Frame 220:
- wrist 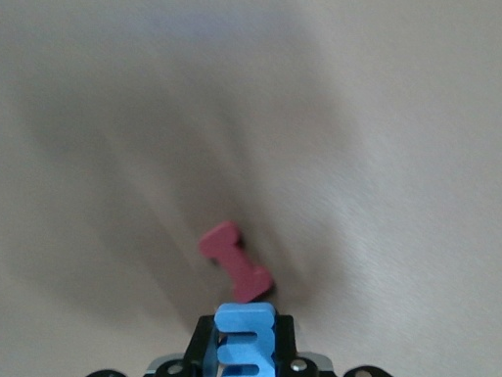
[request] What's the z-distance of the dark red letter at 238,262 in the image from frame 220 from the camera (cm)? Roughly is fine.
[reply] 15 cm
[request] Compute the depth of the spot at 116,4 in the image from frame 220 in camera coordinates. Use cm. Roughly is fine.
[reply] 15 cm
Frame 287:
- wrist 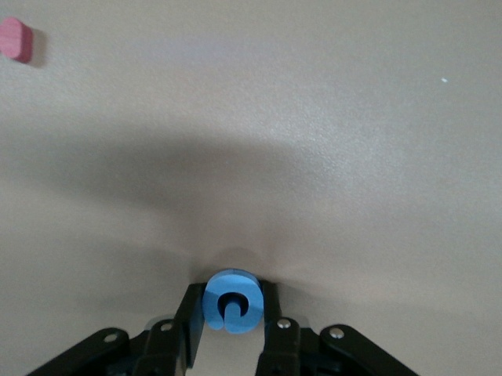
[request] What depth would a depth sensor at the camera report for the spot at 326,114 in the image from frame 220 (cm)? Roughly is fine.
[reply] 15 cm
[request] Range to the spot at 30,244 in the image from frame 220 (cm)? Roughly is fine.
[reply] 16 cm
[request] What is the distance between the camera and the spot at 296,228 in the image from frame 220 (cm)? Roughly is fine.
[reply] 16 cm
